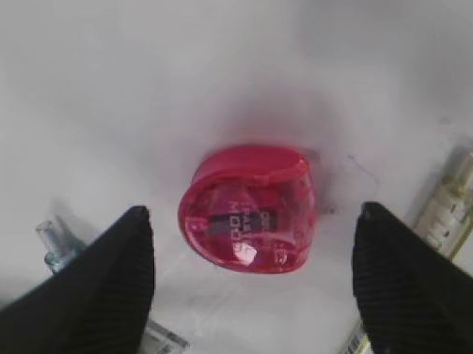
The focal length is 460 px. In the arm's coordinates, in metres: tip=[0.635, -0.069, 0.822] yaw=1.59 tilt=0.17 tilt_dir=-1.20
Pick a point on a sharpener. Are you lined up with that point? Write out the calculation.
Sharpener: pixel (249, 209)
Spot straight below the gripper: (257, 192)
Gap right in the image ≈ -0.001 m
Gap up in the image ≈ -0.005 m
Image right, in the arm's axes = (cos(yaw), sin(yaw)) = (cos(1.59), sin(1.59)) = (-0.019, 1.000)
Image up, in the arm's axes = (-sin(yaw), cos(yaw)) = (-1.000, -0.019)
Move = gap right × image right + gap up × image up = -0.001 × (-0.019, 1.000) + (-0.005) × (-1.000, -0.019) = (0.005, -0.001) m
Target = tip + move = (0.635, -0.069) + (0.005, -0.001) = (0.640, -0.070) m
Distance to move = √(0.005² + (-0.001)²) = 0.005 m
Lined up (within 0.02 m)? 0.005 < 0.02, so yes
